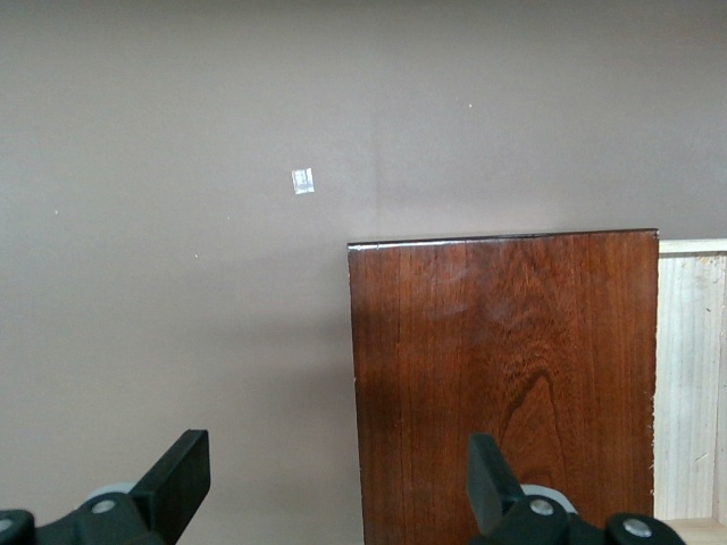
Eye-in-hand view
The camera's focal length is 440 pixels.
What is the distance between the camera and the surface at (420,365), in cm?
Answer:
36.4 cm
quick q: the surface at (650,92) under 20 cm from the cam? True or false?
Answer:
False
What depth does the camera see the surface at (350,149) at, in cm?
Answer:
54.9 cm
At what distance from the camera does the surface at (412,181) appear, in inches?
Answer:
21.9 in
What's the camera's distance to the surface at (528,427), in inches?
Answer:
14.7 in
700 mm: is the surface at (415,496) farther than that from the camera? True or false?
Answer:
False
